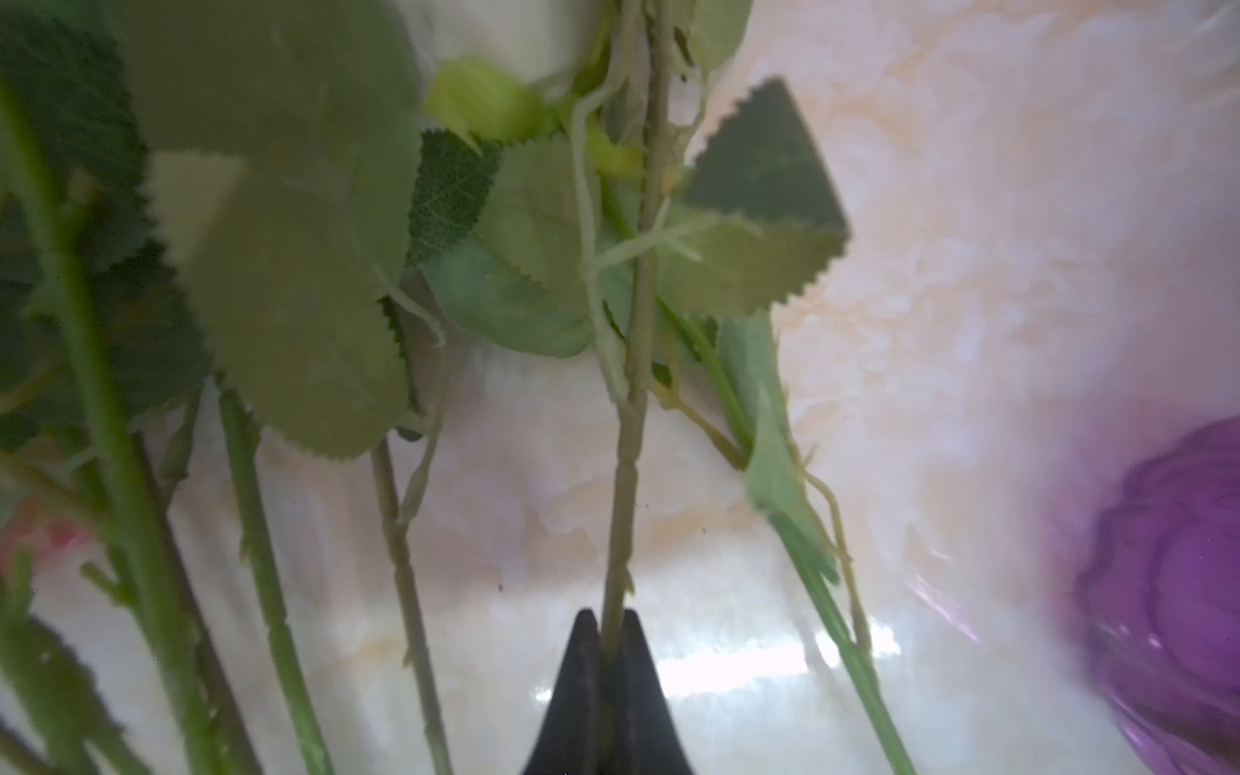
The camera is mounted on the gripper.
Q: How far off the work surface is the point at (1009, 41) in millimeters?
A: 0 mm.
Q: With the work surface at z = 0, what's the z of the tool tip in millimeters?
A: 32 mm.
